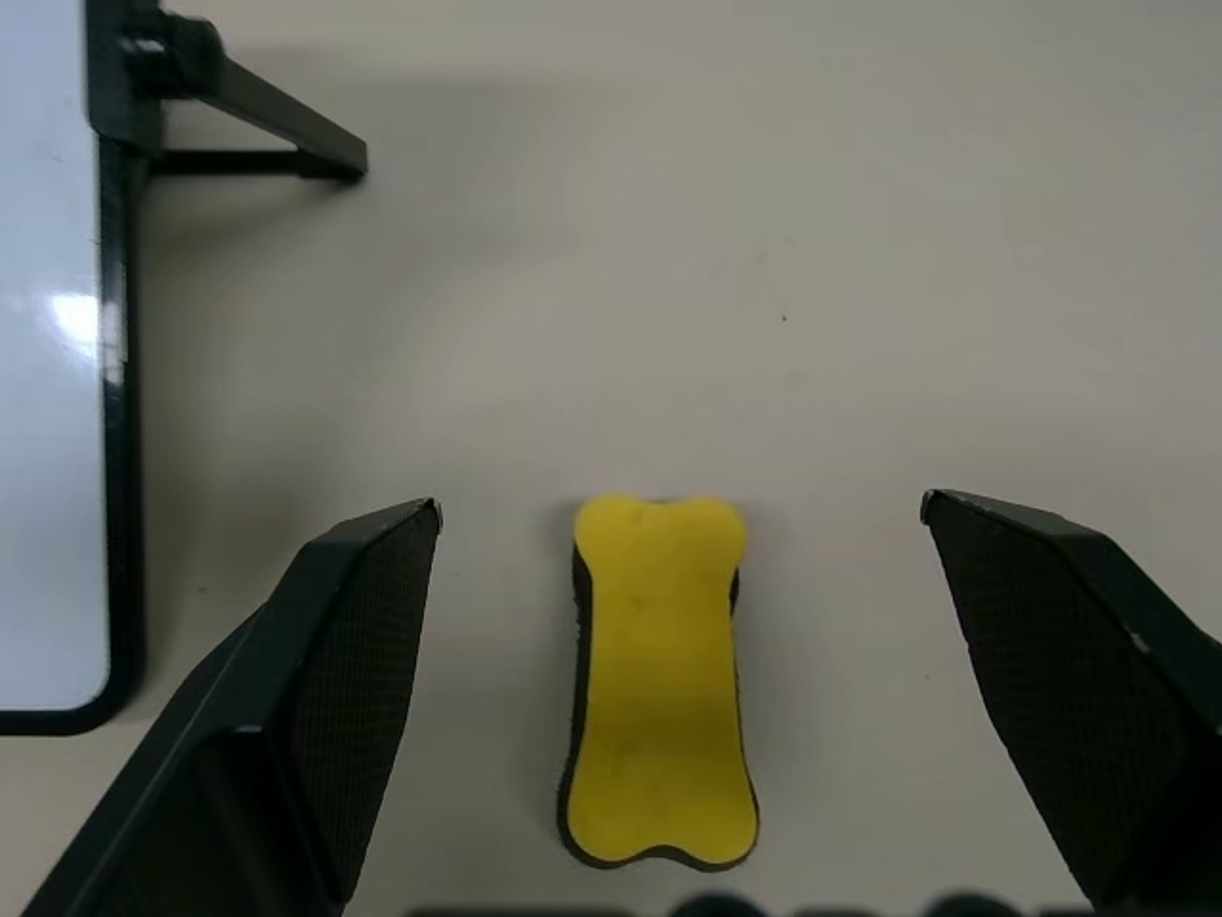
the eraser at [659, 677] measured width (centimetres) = 3
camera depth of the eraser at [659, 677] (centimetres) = 14
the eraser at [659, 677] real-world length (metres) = 0.06
